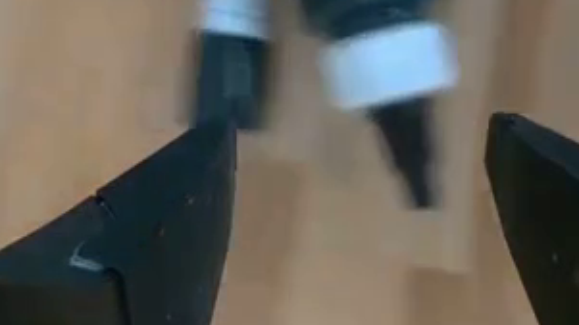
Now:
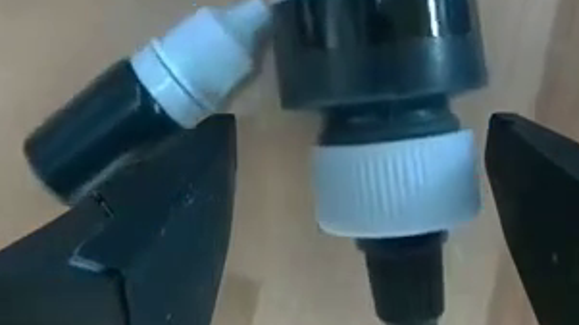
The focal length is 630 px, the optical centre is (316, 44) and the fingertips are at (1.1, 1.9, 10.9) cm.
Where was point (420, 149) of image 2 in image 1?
[398, 38]
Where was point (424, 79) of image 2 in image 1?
out of view
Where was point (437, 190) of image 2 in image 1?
[415, 65]
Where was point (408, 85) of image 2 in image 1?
out of view
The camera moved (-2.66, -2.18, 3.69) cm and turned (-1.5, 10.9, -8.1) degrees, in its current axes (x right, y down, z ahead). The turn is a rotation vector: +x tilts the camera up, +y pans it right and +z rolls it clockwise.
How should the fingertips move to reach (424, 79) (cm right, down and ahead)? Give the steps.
In image 1: out of view, so can't triangulate
Estimated depth: about 9.3 cm
Right of the camera = (x - centre x) * depth / focal length = (424 - 316) * 9.3 / 630 = 1.6 cm
Down from the camera = (y - centre y) * depth / focal length = (79 - 44) * 9.3 / 630 = 0.5 cm
From the fingertips = (right, down, depth) - fingertips = (1.6, 0.5, 9.3) - (1.1, 1.9, 10.9) = (0.5, -1.4, -1.6) cm
Between the fingers? no
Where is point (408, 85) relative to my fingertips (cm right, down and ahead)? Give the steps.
In image 1: out of view, so can't triangulate
Estimated depth: about 9.3 cm
Right of the camera = (x - centre x) * depth / focal length = (408 - 316) * 9.3 / 630 = 1.4 cm
Down from the camera = (y - centre y) * depth / focal length = (85 - 44) * 9.3 / 630 = 0.6 cm
From the fingertips = (right, down, depth) - fingertips = (1.4, 0.6, 9.3) - (1.1, 1.9, 10.9) = (0.3, -1.3, -1.6) cm
Between the fingers? maybe
